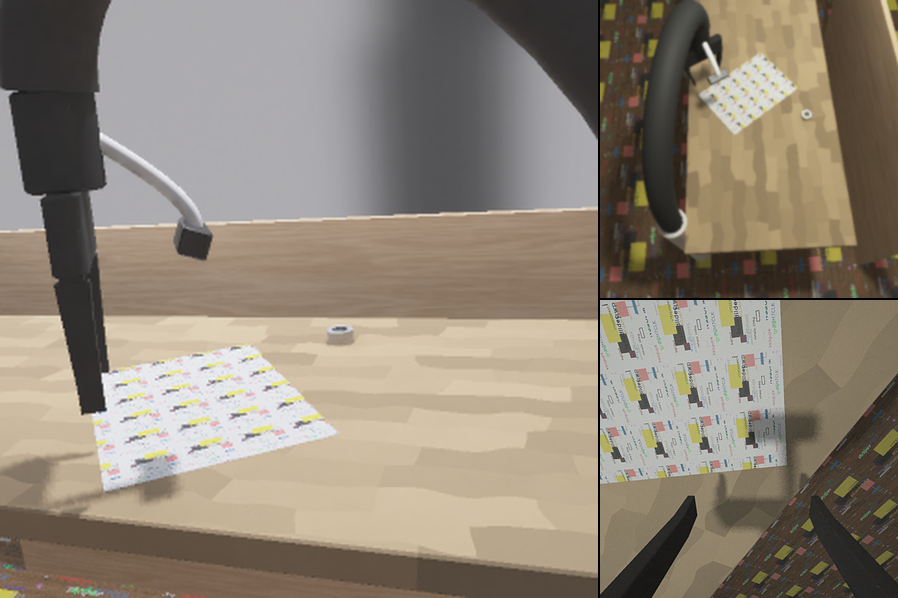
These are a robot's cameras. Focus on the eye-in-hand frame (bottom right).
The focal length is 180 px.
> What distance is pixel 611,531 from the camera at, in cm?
24.3 cm
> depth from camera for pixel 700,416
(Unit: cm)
18.1 cm
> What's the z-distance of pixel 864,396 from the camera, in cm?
17.2 cm
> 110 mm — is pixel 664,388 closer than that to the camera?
nope
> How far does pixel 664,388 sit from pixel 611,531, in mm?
216 mm
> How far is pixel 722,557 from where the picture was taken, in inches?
10.3 in
